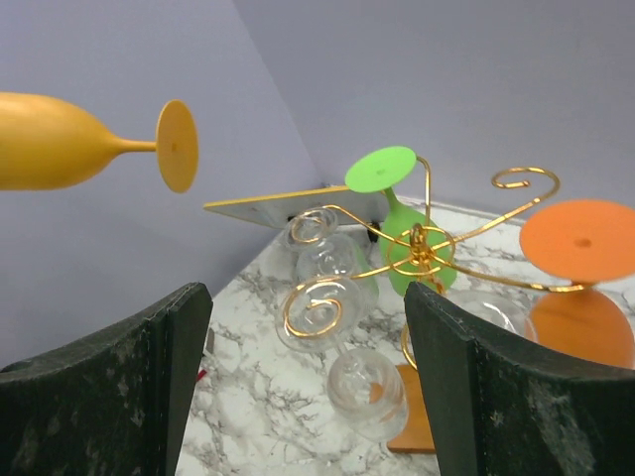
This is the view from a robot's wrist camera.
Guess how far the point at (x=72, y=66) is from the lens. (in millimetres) 669 millimetres
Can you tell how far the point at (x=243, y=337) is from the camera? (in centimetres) 78.6 centimetres
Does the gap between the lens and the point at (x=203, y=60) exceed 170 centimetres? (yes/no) no
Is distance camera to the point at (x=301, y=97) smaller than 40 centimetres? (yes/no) no
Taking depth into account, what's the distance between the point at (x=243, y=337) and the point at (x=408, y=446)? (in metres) 0.399 metres
